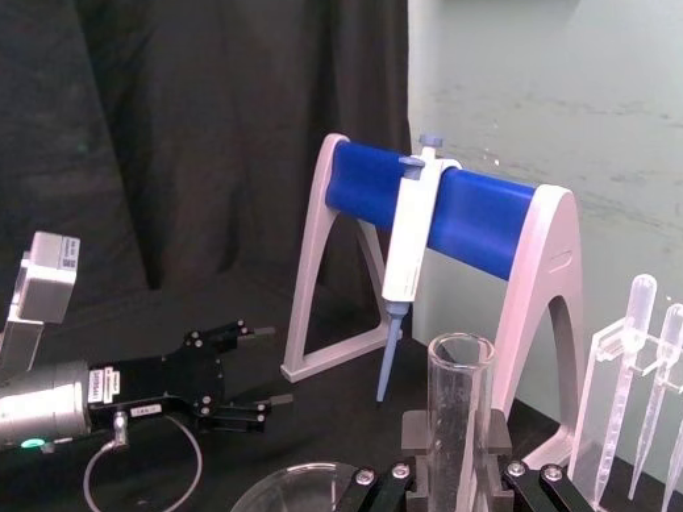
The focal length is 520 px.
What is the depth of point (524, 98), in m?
0.807
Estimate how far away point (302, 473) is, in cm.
32.6
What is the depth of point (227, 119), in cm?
79.4
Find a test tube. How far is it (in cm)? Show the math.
Pixel: (459, 495)
Endpoints: (428, 433), (487, 434)
Span in the image = sqrt((487 - 428)^2 + (434 - 433)^2) = 59 px
Real span: about 1.6 cm
Depth = focal length * real span / span in the image = 520 * 1.6 / 59 = 14.1 cm
